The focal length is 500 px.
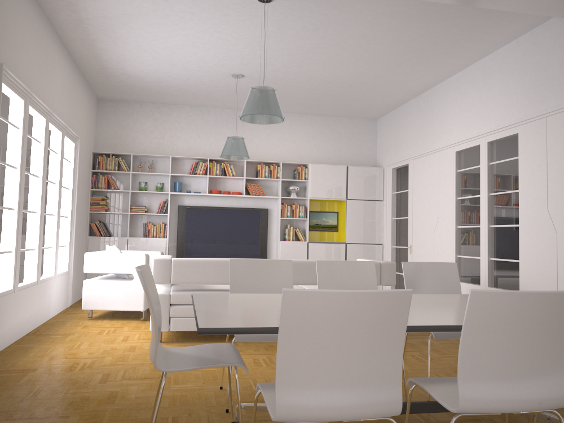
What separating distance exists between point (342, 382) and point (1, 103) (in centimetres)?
412

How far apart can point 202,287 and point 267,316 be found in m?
3.20

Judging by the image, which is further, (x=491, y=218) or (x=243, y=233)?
(x=243, y=233)

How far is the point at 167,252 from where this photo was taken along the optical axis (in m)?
8.78

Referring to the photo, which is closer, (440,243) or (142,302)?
(142,302)

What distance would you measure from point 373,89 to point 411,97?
0.81m

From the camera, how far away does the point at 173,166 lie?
915 cm

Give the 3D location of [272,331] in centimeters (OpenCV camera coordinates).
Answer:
(-4, 50, 210)

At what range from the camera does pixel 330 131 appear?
987 centimetres

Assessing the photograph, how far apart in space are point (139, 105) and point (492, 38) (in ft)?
19.9

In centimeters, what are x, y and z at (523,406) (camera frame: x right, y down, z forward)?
(91, 74, 190)

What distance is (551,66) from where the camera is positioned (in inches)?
209

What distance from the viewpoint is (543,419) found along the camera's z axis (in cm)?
283

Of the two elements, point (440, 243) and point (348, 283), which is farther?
point (440, 243)

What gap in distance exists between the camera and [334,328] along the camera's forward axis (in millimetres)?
1738

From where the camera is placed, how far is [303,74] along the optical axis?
735 centimetres

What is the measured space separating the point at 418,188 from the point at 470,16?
133 inches

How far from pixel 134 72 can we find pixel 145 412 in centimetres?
566

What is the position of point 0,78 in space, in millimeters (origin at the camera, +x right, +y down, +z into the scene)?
(-2365, -1117, 4179)

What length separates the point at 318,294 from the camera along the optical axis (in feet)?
5.55

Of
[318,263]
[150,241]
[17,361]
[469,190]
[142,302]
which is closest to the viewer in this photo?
[318,263]

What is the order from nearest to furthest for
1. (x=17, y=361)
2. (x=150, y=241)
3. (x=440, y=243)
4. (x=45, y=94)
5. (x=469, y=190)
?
(x=17, y=361), (x=45, y=94), (x=469, y=190), (x=440, y=243), (x=150, y=241)

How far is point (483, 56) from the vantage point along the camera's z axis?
21.3 ft
